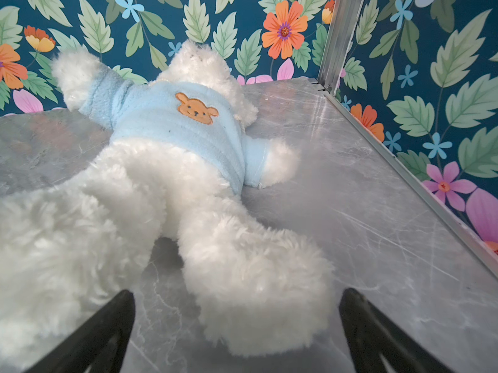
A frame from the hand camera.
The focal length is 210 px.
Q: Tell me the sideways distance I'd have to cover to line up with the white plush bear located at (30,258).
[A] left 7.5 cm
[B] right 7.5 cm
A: A
